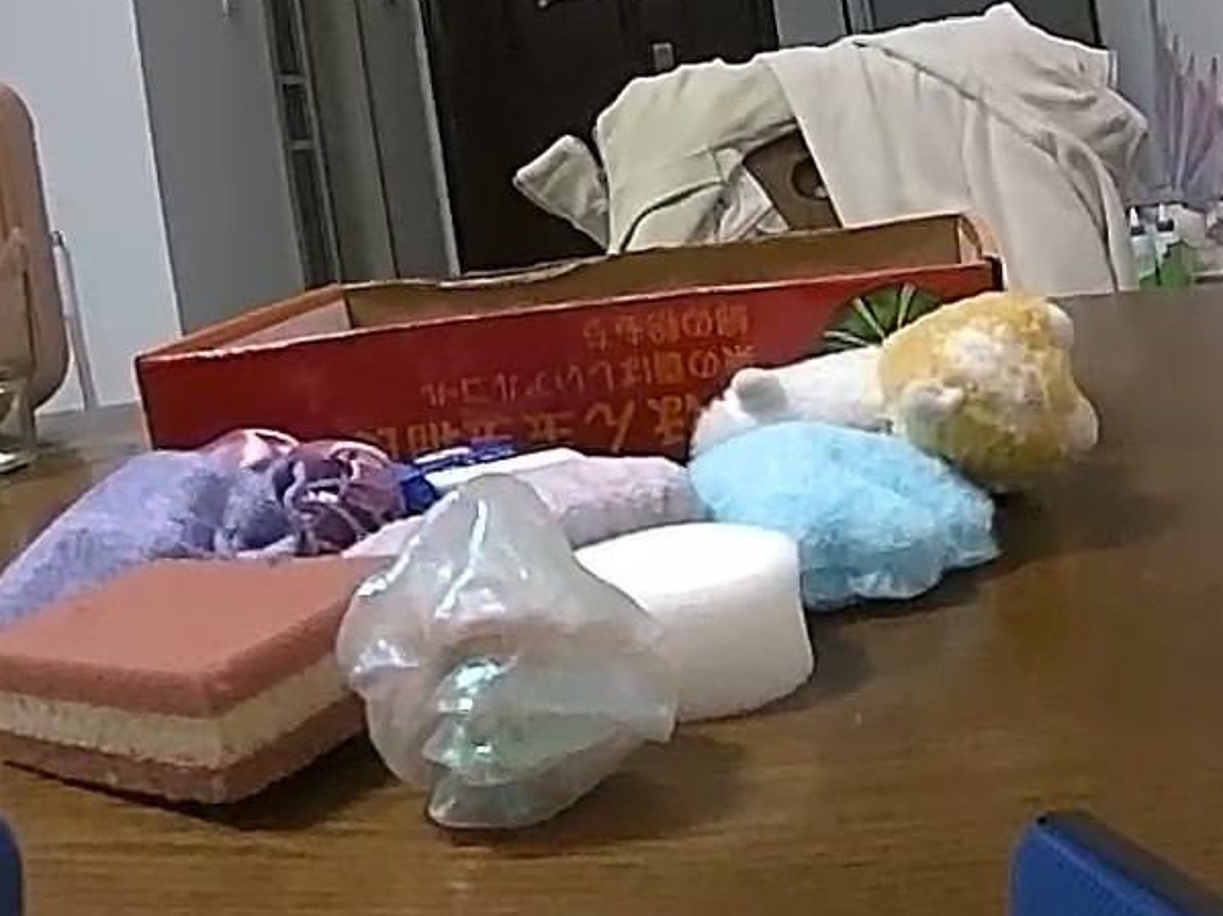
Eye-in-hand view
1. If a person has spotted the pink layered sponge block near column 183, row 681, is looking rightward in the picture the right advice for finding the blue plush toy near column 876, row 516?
yes
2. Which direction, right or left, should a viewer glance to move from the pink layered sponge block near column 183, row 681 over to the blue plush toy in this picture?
right
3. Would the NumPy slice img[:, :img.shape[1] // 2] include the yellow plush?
no
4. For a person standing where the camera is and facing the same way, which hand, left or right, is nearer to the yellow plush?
right
